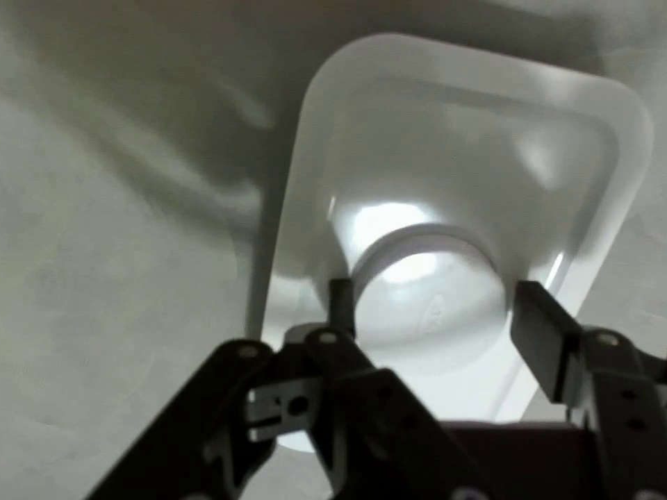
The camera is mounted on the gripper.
I'd like the distance from the camera to the surface at [640, 382].
A. 98 mm B. 46 mm C. 208 mm
-> A. 98 mm
What's the depth to the surface at [385, 348]?
A. 638 mm B. 170 mm C. 265 mm D. 411 mm
-> B. 170 mm
Estimate the distance from the camera to the surface at [539, 153].
A. 104 mm B. 168 mm C. 64 mm
-> B. 168 mm
Need depth of the surface at [564, 131] from the camera.
A. 164 mm B. 344 mm
-> A. 164 mm
What is the distance between the camera and the surface at [660, 248]?
A. 2171 mm B. 449 mm C. 988 mm D. 204 mm
-> D. 204 mm
From this vantage point, how far off is the surface at [663, 238]?
A. 202 mm B. 94 mm
-> A. 202 mm
What is the distance between the camera and the surface at [156, 185]?
A. 190 mm B. 339 mm
-> A. 190 mm
